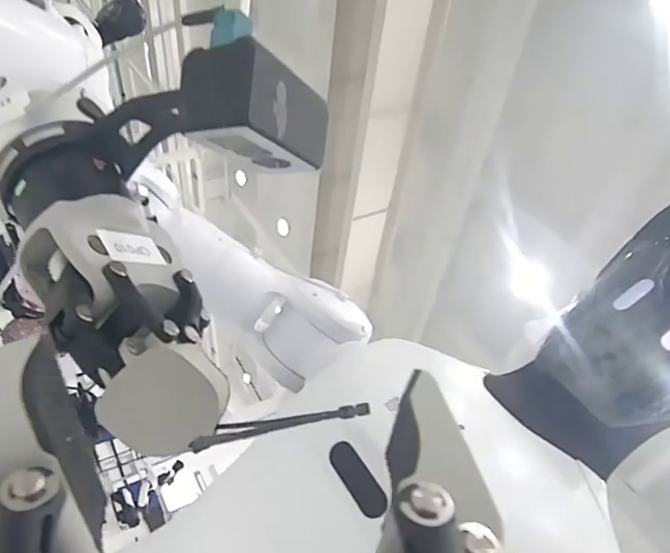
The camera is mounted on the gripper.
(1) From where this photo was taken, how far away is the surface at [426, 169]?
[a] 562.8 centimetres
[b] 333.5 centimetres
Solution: a
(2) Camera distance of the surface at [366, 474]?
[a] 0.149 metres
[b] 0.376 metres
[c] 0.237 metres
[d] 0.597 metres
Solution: b
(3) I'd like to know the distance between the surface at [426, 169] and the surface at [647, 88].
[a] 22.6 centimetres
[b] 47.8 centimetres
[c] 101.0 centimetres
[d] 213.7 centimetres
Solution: d
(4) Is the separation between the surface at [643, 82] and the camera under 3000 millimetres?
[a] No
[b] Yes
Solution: a
